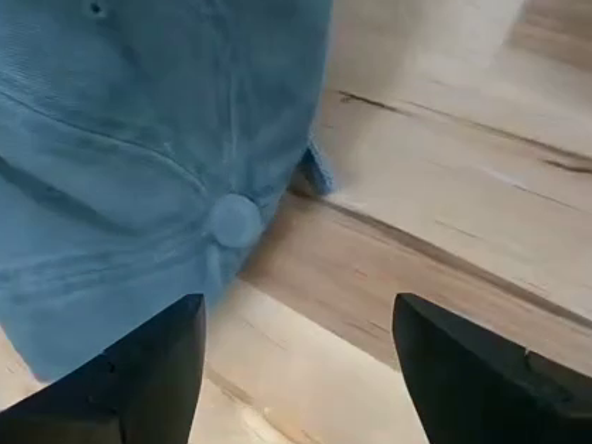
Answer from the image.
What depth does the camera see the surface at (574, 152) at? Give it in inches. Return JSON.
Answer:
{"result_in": 4.7}
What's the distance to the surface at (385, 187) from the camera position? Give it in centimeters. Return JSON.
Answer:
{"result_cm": 14.1}
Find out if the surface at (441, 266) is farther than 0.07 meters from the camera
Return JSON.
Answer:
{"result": true}
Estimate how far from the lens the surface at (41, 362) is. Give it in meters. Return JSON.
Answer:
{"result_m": 0.152}
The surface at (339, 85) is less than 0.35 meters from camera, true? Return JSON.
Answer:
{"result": true}
